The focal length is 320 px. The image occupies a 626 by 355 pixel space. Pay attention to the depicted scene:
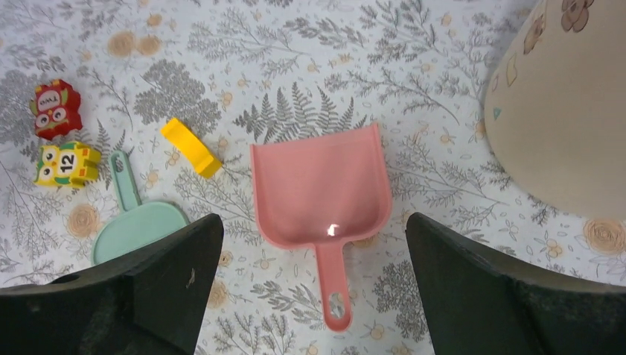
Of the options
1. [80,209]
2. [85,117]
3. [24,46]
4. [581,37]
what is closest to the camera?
[581,37]

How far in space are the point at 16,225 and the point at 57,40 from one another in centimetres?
25.7

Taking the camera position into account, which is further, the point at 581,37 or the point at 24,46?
the point at 24,46

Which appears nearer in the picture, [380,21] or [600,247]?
[600,247]

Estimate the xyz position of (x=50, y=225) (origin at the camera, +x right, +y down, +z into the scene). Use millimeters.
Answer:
(-318, 58, 388)

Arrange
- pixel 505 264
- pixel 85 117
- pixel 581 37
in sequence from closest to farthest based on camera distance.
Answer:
pixel 505 264
pixel 581 37
pixel 85 117

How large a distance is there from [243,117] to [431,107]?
0.719 feet

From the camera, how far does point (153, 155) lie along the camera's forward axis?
393mm

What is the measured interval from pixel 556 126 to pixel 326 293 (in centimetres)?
23.0

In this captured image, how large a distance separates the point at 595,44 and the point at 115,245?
457 mm

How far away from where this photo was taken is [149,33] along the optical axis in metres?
0.436

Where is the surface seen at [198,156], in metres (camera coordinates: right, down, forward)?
(-0.132, -0.023, 0.371)

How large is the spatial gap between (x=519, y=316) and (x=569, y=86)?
0.195 metres

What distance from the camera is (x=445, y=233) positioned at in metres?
0.114

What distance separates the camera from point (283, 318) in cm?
33.2

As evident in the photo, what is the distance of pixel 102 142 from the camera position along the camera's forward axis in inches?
15.97

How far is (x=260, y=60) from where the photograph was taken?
405 millimetres

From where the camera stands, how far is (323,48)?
1.305 ft

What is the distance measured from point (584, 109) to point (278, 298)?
0.300 m

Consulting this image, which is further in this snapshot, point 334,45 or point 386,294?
point 334,45

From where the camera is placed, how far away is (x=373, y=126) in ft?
1.199

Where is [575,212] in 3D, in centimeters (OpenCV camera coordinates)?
(24.5, 3.2, 29.6)

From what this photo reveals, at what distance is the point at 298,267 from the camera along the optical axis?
1.121 feet
